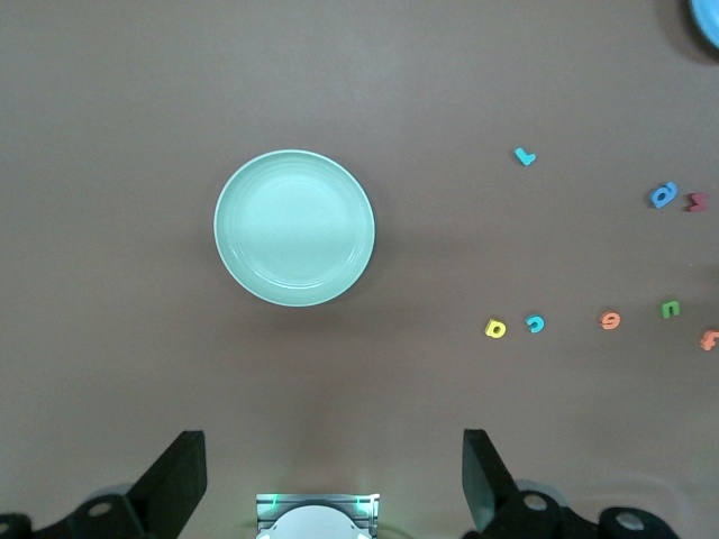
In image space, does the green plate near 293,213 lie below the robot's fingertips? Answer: no
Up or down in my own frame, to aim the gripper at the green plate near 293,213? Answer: up
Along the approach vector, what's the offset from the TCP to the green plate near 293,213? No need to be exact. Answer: approx. 16 inches
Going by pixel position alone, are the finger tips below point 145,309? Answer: yes
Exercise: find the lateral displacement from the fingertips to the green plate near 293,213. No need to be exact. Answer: 3 inches left
